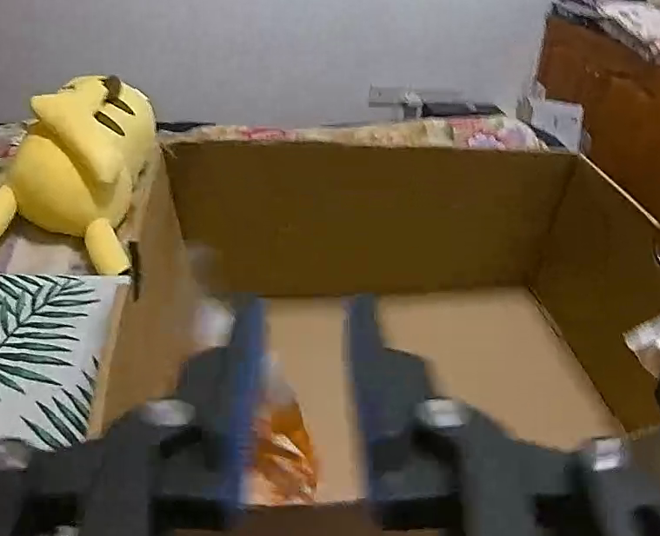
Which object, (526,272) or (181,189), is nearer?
(181,189)

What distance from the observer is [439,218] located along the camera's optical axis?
379 mm

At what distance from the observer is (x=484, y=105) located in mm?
2184

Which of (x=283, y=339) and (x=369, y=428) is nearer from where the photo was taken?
(x=369, y=428)

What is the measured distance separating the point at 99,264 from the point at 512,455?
2.634 ft

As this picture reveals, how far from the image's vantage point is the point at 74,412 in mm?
292

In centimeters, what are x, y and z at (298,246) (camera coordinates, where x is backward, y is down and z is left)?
(-37.3, -1.5, 2.2)

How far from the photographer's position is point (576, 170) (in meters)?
0.369

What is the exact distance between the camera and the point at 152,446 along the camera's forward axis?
0.248ft

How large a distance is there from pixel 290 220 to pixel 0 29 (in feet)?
6.191

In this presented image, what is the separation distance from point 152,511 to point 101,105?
37.76 inches

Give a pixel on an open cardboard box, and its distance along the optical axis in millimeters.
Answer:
(364, 157), 341 millimeters

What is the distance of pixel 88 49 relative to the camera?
67.16 inches

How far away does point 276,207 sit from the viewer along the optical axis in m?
0.352

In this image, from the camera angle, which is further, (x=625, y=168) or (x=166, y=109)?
(x=166, y=109)

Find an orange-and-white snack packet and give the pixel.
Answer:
(287,445)

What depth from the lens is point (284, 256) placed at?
37.6cm

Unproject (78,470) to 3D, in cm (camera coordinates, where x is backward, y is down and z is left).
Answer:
(-7.4, 3.4, 3.9)

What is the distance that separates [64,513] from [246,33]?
197.3 cm

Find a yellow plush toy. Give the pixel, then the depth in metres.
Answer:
[77, 162], 0.773 metres
